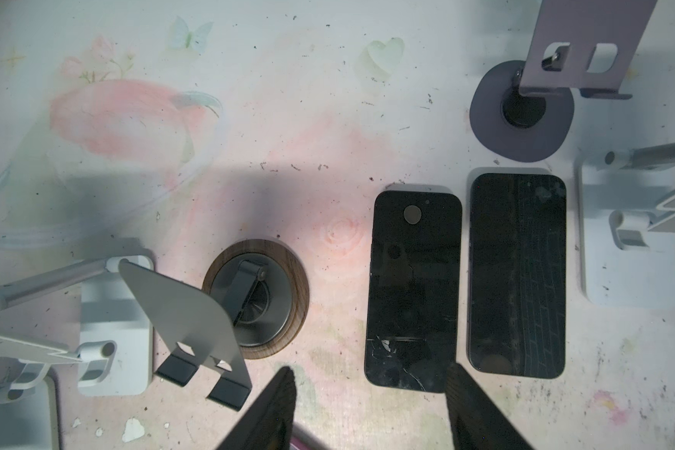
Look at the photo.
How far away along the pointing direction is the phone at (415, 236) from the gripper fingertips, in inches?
5.0 inches

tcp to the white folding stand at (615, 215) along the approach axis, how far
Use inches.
4.1 inches

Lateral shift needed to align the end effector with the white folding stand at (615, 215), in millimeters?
right 173 millimeters

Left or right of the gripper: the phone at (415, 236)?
right

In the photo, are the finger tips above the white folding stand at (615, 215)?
no

